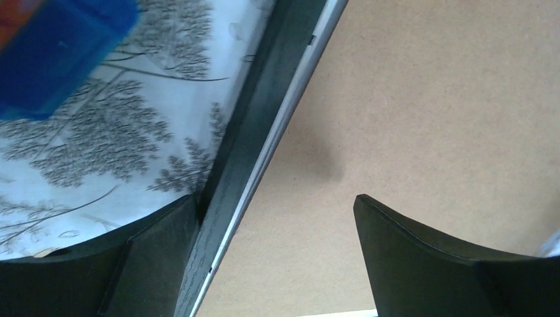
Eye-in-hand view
| closest to lens, point column 540, row 86 or point column 81, row 158 | point column 81, row 158 |
| nearer to lens (point column 247, row 109 / point column 302, row 203) | point column 247, row 109 |
| nearest pick (point column 317, row 95, point column 324, row 187) | point column 317, row 95 |
| camera range to point column 21, row 59 (cm) | 7 |
| est. distance point column 317, row 95 to point column 324, row 187 (cm) | 6 |
